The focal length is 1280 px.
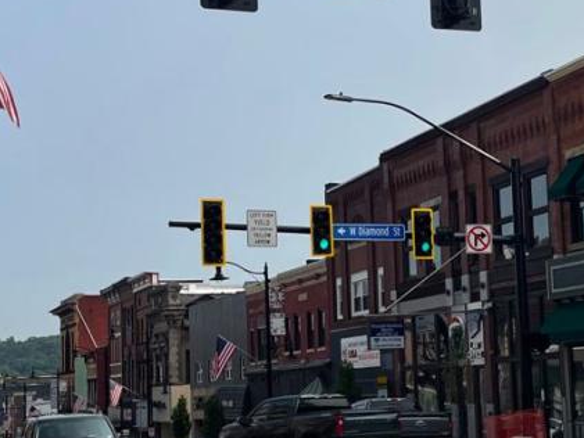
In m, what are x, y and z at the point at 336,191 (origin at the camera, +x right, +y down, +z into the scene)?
(1.91, -1.16, 55.08)

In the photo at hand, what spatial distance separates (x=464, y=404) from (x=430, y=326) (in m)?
3.39

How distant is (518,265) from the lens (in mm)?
32626

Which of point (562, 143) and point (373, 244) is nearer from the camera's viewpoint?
point (562, 143)

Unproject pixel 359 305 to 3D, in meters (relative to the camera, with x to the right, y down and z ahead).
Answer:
(2.82, 3.59, 53.09)

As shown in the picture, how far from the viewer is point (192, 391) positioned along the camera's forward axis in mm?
79732

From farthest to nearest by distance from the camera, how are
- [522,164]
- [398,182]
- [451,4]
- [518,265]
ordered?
[398,182], [522,164], [518,265], [451,4]

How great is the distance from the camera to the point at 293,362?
61.1 metres

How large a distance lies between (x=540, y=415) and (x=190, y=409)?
49937 millimetres

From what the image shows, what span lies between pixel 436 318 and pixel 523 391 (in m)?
12.7

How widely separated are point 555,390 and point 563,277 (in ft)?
13.2

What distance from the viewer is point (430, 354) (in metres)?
45.1

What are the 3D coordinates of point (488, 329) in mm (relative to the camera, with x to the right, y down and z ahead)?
(6324, 3543, 40853)

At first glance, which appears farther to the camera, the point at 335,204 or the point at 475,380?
the point at 335,204

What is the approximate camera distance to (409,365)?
154 feet

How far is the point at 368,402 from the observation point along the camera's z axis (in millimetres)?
30660

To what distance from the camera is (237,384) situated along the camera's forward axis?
70.2 m

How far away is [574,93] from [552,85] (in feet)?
4.14

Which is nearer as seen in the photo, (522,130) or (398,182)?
(522,130)

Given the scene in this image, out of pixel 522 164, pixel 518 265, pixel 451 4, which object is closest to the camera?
pixel 451 4

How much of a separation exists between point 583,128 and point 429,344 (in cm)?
1273

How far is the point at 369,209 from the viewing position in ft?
169

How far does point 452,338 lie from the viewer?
1597 inches
